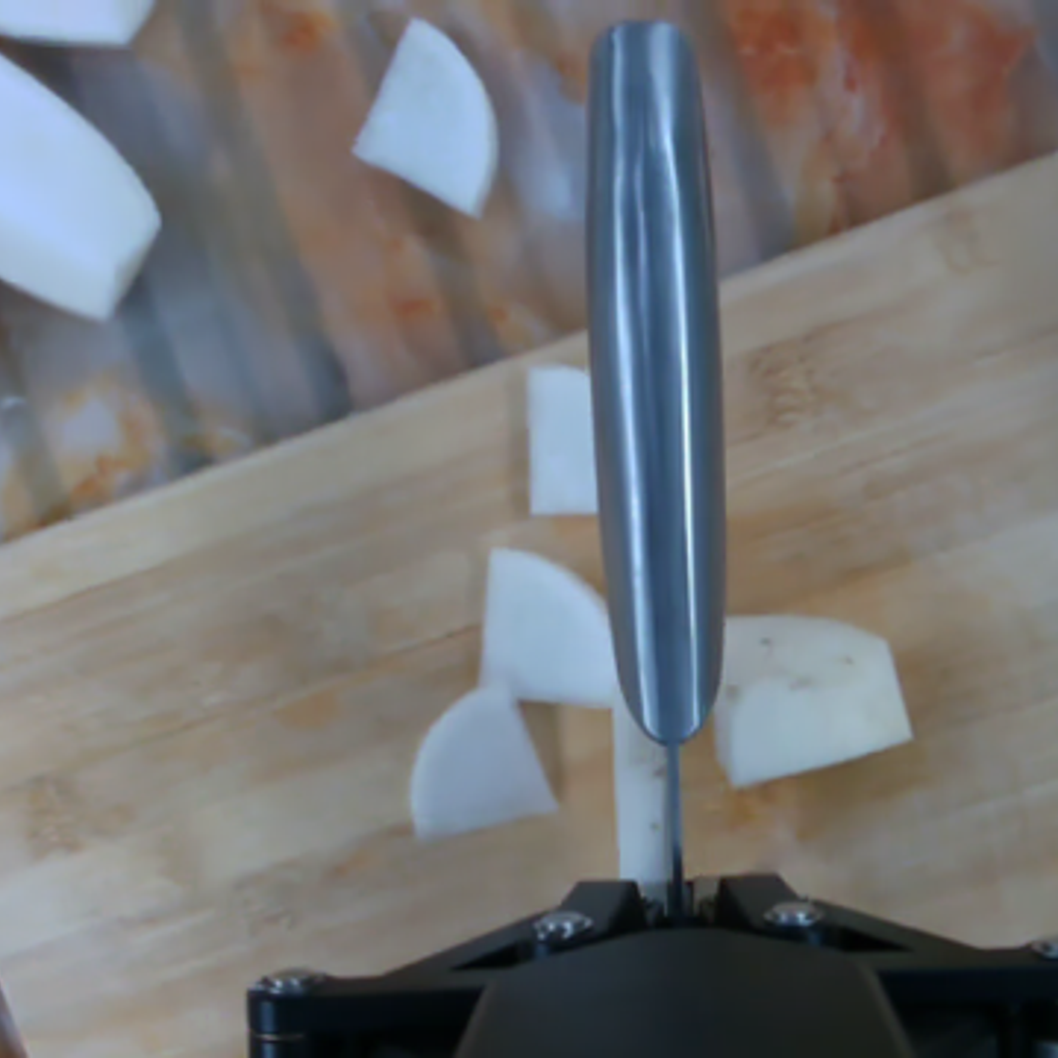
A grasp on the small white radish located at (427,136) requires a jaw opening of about 3.2 cm.
